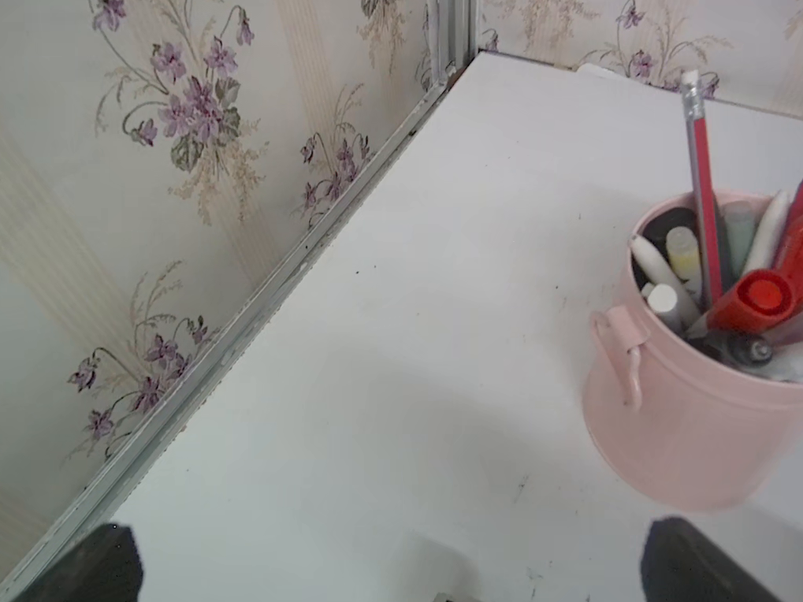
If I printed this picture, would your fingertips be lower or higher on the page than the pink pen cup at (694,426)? Lower
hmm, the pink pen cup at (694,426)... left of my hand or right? right
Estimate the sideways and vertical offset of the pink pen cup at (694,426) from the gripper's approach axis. Right: 4.7 in, then down: 2.6 in
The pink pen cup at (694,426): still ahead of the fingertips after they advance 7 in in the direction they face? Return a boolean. False
